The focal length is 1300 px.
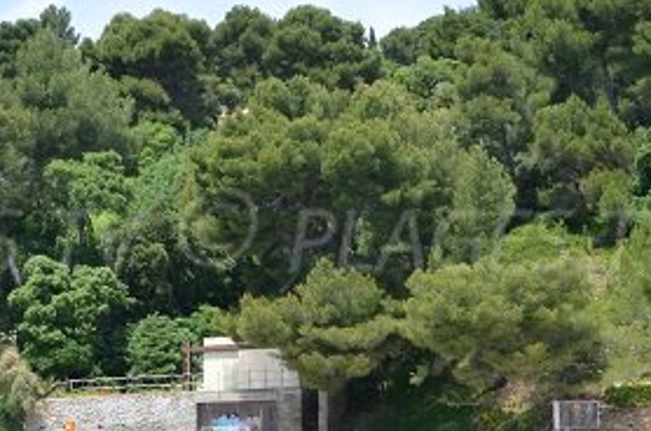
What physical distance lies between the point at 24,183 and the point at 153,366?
11990 mm

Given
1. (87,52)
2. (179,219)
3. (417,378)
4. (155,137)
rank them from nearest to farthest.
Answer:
(417,378), (179,219), (155,137), (87,52)

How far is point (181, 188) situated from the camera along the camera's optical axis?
2072 inches

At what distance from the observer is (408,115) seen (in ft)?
153

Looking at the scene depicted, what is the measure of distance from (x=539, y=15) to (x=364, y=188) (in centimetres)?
1989

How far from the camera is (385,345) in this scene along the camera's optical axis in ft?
140

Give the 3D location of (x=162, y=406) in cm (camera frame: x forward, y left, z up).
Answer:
(4622, 582, -682)

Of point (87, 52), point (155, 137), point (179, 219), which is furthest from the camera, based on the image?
point (87, 52)

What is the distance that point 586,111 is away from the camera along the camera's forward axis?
2166 inches

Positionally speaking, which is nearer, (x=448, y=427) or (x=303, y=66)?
(x=448, y=427)

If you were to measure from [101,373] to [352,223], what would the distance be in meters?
11.8

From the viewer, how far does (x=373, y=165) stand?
4393 centimetres

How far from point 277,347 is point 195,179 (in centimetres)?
813

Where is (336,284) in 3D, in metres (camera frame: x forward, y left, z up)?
(41.57, -0.33, -2.21)

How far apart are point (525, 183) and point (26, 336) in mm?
22611

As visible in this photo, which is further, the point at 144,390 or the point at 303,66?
the point at 303,66

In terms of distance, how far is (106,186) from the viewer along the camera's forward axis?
54.7 metres

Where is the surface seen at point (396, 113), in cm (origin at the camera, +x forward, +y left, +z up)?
(4737, -257, 366)

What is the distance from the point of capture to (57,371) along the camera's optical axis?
159 ft

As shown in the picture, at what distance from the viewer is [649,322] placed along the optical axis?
39425 millimetres

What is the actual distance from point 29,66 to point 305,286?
93.8ft

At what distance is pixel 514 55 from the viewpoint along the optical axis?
60288 millimetres

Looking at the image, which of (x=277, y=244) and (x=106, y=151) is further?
(x=106, y=151)
